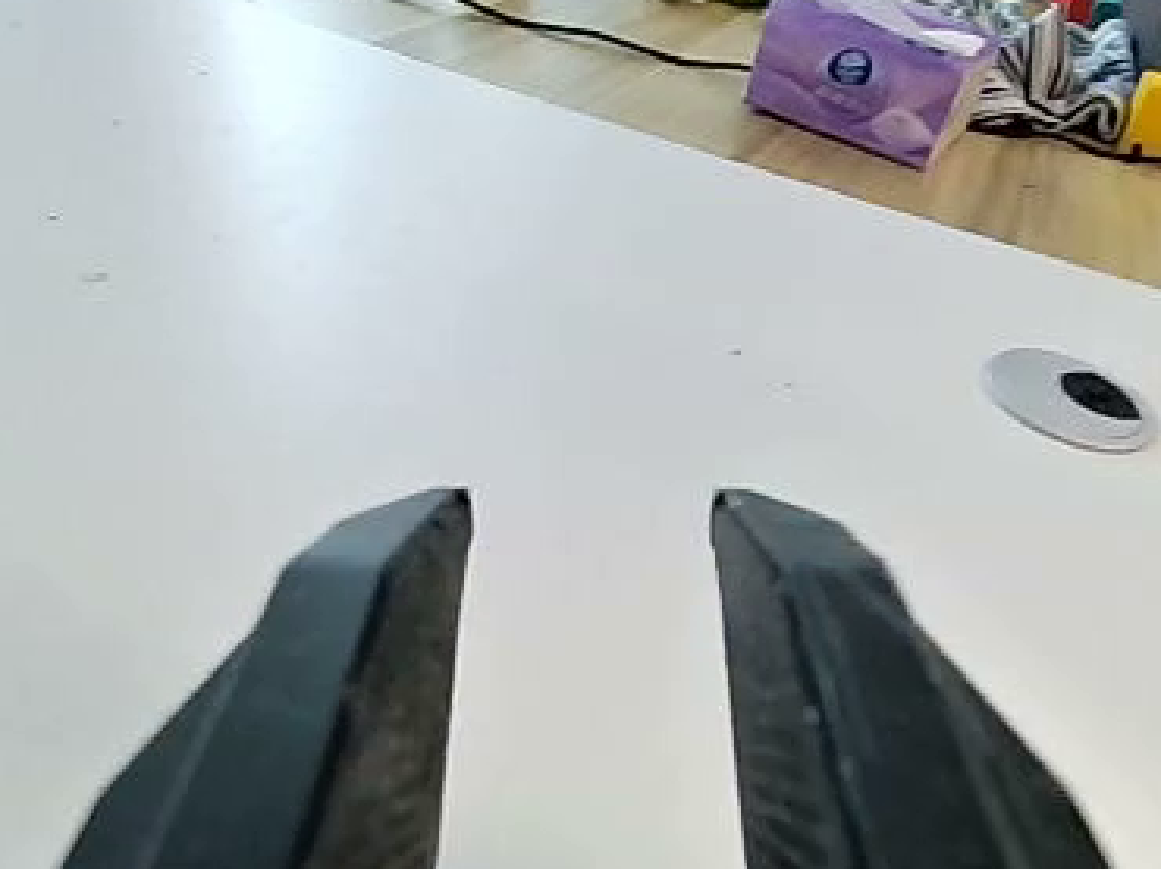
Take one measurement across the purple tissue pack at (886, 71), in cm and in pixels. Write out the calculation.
Real span ≈ 11.6 cm
Opposite edges: (765, 28), (971, 102)
Span in pixels = sqrt((971 - 765)^2 + (102 - 28)^2) = 219 px
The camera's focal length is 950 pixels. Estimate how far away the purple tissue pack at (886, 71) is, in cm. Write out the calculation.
Depth = focal length * real span / span in pixels = 950 * 11.6 / 219 = 50.3 cm
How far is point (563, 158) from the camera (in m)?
0.420
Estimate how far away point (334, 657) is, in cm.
6.7
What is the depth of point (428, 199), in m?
0.371
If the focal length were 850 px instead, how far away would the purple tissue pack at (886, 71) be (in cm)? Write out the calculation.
Depth = focal length * real span / span in pixels = 850 * 11.6 / 219 = 45.0 cm
